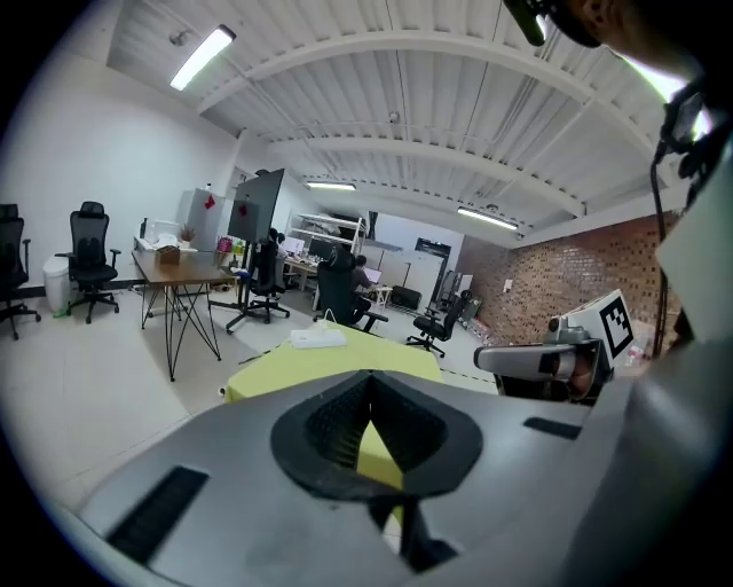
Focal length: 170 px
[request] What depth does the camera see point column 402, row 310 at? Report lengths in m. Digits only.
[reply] 4.609
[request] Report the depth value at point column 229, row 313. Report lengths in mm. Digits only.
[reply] 1872
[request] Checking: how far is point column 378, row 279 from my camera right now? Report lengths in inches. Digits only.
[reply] 112.0
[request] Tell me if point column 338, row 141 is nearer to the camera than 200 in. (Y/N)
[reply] Y
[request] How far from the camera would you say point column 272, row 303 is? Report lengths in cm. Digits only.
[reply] 236.1
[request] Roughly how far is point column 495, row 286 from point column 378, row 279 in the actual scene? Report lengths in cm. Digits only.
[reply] 333.0
